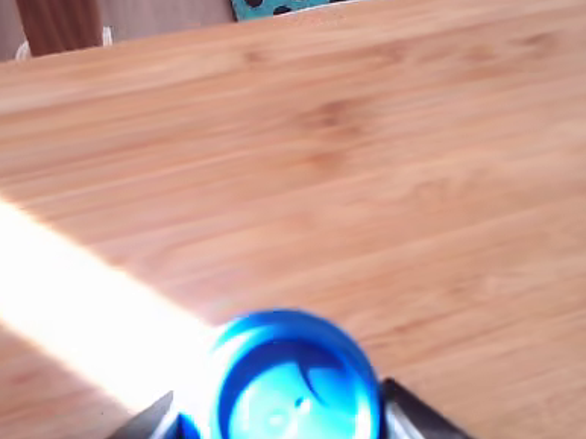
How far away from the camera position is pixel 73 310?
15.8cm

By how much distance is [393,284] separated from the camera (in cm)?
17.8

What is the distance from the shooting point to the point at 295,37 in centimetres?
19.0

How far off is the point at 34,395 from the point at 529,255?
131 mm

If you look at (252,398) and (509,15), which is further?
(509,15)

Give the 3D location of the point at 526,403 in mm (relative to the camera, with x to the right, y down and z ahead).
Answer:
(59, 47, 177)

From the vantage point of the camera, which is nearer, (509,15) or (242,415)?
(242,415)

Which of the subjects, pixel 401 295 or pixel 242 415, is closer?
pixel 242 415

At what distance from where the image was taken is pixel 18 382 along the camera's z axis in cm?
15.1

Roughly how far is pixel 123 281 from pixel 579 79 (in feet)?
0.469

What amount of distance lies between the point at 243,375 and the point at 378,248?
0.251ft

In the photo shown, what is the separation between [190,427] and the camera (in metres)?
0.113

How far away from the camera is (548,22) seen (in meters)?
0.210

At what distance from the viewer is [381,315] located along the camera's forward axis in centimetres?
17.5

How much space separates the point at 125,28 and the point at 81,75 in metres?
0.813

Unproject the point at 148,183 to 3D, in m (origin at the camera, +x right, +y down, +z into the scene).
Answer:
(-0.036, -0.009, 0.170)

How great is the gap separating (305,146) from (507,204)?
58mm

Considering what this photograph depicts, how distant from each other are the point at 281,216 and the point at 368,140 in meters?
0.033

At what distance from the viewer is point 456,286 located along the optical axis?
0.182 m

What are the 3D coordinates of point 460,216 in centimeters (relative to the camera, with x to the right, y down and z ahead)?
(4.5, -0.1, 18.8)

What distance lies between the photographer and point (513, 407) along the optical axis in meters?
0.176
